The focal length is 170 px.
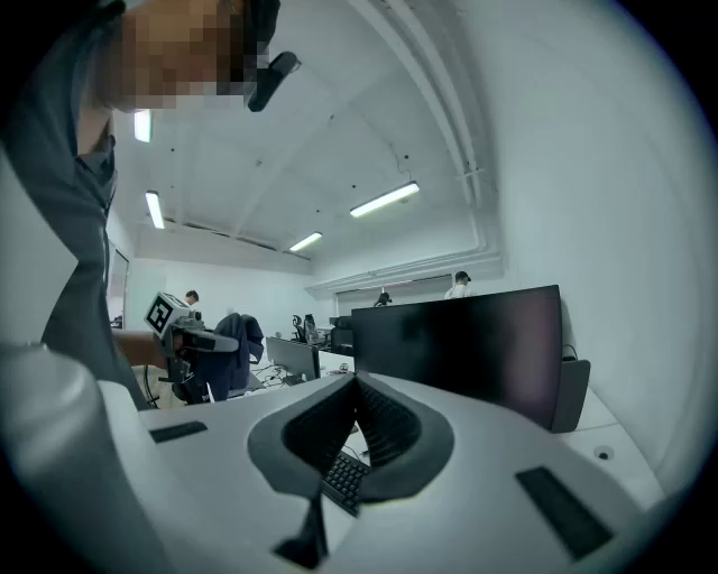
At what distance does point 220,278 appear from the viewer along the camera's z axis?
10.008ft

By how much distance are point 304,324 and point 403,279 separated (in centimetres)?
244.6

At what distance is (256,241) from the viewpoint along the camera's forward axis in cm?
382.9

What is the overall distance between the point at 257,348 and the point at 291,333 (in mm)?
4019

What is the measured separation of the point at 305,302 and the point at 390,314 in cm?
430.0

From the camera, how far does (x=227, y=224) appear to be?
10.099 feet

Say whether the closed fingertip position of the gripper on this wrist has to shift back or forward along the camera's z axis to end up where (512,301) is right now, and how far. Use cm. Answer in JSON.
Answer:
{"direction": "forward", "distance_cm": 21.3}

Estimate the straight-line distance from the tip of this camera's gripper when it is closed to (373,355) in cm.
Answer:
48.0

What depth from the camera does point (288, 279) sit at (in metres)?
4.337

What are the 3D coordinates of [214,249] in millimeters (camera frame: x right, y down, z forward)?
(-3232, -887, 3065)

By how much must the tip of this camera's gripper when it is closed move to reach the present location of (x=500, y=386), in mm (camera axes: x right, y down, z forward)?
(348, 182, 199)

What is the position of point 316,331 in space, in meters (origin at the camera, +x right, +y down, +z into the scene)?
(-0.942, 0.930, 3.615)

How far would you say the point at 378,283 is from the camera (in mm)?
4048

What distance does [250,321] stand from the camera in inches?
12.41

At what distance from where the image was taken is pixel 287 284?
4.273m

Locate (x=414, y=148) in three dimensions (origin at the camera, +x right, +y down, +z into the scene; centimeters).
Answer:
(75.1, -193.1, 187.7)

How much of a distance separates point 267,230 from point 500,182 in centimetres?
454.4

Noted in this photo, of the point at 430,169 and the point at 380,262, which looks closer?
the point at 430,169

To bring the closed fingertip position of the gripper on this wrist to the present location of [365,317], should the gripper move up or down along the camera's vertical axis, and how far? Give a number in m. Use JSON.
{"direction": "down", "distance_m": 0.048}

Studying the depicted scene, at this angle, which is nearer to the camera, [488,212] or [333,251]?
[488,212]

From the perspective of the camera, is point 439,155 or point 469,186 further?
point 469,186

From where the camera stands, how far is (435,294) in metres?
3.494

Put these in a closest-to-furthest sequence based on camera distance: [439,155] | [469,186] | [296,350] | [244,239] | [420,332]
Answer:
[420,332]
[296,350]
[439,155]
[469,186]
[244,239]

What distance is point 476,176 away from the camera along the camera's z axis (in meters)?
1.855

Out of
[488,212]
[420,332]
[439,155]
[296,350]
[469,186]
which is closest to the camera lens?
[420,332]

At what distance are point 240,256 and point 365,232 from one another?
120.16 inches

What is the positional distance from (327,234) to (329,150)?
2.368 meters
